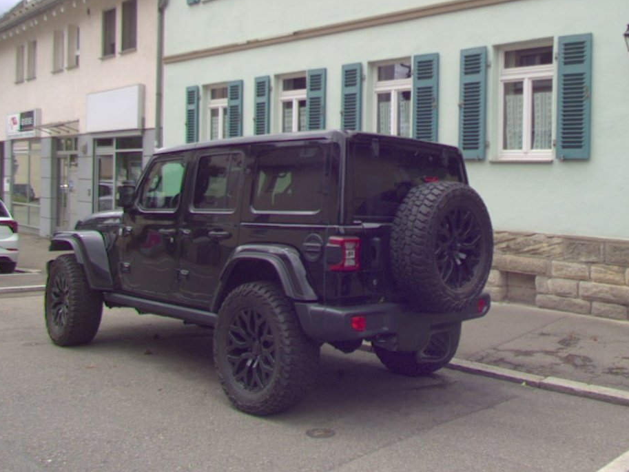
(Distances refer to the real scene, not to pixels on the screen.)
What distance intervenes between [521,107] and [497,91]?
1.22 ft

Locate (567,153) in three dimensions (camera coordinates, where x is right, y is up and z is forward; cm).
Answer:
(289, 91, 757)

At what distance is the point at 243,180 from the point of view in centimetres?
521

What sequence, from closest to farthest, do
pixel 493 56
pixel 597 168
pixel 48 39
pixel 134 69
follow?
1. pixel 597 168
2. pixel 493 56
3. pixel 134 69
4. pixel 48 39

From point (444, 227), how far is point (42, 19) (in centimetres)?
1769

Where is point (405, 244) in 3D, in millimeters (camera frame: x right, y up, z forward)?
(587, -51, 4381)

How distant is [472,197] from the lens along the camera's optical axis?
460 cm

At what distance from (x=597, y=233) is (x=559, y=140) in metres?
1.11

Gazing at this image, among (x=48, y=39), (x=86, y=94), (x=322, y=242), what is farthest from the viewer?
(x=48, y=39)

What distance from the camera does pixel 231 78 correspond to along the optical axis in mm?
12374

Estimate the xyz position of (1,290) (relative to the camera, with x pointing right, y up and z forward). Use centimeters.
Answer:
(-451, -74, 1058)

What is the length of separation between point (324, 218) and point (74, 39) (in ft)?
53.4

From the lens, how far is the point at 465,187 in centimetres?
457

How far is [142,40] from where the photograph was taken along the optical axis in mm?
14852

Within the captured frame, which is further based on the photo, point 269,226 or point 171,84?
point 171,84

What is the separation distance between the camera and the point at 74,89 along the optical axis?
18.1m

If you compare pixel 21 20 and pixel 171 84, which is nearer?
pixel 171 84

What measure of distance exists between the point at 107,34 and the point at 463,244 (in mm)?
14329

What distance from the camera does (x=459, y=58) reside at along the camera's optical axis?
28.4ft

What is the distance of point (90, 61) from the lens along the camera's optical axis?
675 inches

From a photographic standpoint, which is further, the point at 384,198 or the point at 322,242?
the point at 384,198

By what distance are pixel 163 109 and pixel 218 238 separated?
9531 millimetres

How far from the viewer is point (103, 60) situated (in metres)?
16.8
